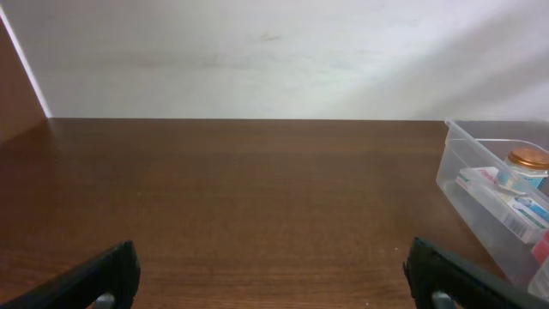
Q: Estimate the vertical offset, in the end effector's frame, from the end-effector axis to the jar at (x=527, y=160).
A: Down by 7.6 cm.
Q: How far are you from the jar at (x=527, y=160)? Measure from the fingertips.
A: About 37.8 cm.
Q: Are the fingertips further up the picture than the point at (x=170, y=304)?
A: Yes.
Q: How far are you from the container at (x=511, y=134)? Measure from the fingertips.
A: About 44.2 cm.
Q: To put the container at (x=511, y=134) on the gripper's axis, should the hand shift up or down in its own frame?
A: Down.
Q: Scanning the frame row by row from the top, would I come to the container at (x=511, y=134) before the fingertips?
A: Yes.
